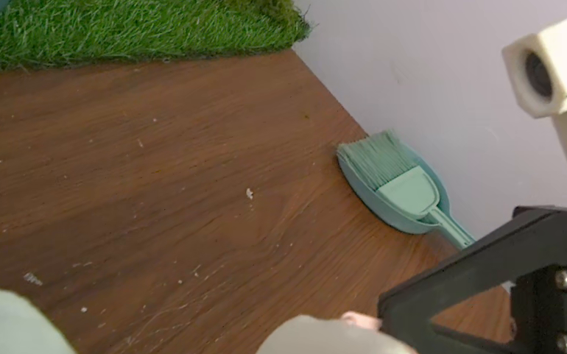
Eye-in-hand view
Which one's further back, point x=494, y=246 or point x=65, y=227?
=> Point x=65, y=227.
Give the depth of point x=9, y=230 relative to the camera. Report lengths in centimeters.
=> 34.5 centimetres.
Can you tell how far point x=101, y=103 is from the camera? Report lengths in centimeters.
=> 43.5 centimetres.
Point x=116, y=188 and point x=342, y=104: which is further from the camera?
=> Point x=342, y=104.
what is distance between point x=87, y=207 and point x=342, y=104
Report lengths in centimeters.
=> 34.9 centimetres.
